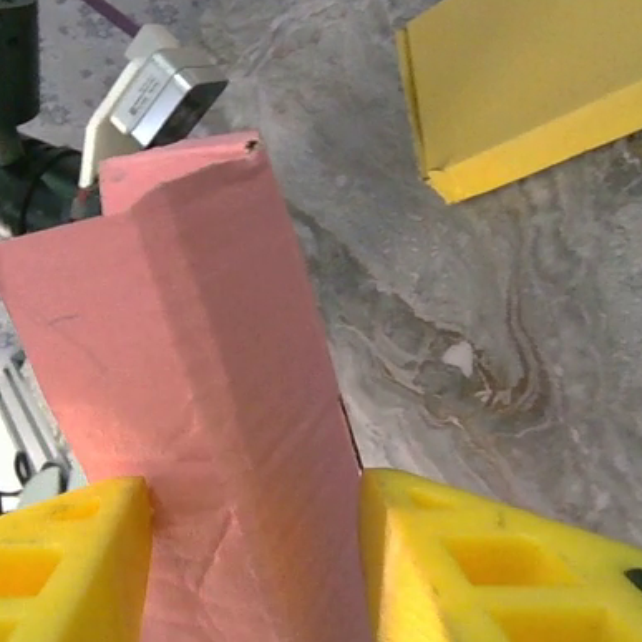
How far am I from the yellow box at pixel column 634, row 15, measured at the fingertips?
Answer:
35.3 cm.
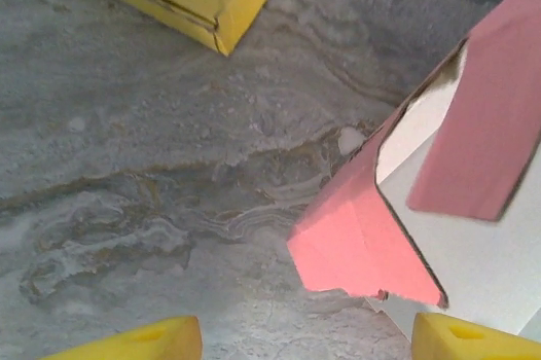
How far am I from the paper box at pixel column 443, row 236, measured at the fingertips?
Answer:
17.7 cm.
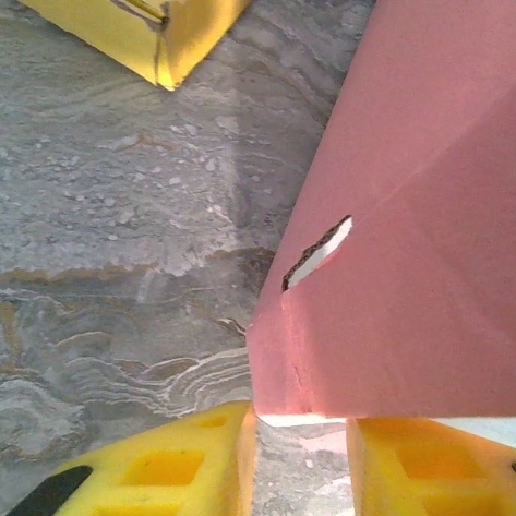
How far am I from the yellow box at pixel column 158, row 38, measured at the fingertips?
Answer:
13.1 cm.
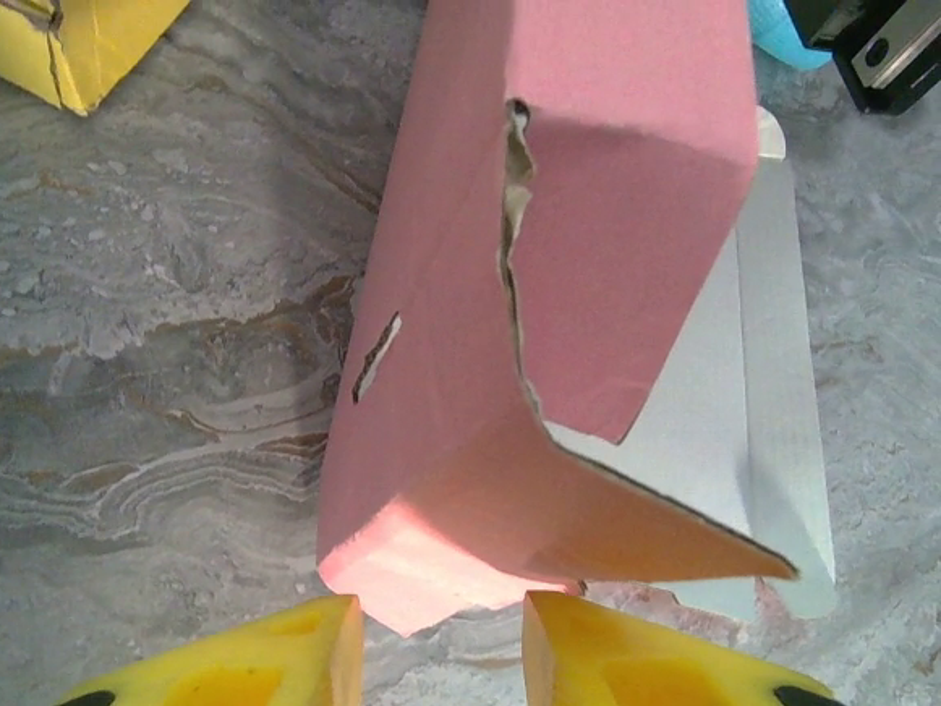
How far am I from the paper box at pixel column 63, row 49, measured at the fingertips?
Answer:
17.2 cm.
